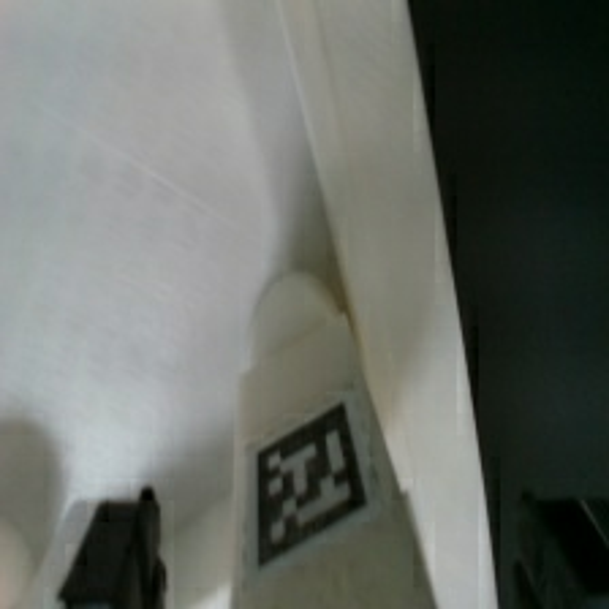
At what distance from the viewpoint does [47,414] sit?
135 millimetres

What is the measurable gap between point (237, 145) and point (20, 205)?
0.062m

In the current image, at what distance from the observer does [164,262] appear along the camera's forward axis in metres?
0.130

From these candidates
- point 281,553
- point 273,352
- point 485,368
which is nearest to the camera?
point 281,553

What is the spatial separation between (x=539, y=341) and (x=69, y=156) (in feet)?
0.522

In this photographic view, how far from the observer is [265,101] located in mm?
125

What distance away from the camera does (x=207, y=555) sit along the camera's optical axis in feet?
0.505

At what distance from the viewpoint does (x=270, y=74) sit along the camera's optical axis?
123mm

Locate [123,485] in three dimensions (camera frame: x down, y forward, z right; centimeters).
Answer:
(3.5, 14.4, -6.2)

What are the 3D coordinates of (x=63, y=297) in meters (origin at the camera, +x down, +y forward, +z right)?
(0.000, 0.129, -0.073)

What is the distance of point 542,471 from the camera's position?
0.171m

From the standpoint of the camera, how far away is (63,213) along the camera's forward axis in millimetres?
123

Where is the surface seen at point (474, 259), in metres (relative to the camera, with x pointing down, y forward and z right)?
(-0.008, 0.147, 0.056)

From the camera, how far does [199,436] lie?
0.144 metres

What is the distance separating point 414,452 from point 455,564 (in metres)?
0.030

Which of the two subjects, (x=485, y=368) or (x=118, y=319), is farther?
(x=485, y=368)

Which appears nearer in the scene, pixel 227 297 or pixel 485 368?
pixel 227 297

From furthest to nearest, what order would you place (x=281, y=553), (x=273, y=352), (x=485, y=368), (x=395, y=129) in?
(x=485, y=368)
(x=273, y=352)
(x=395, y=129)
(x=281, y=553)

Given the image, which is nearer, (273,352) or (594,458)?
(273,352)

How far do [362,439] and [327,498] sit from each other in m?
0.011

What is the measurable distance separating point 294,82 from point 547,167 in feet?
0.282

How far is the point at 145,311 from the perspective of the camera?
13.3 centimetres

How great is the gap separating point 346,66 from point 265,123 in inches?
1.29
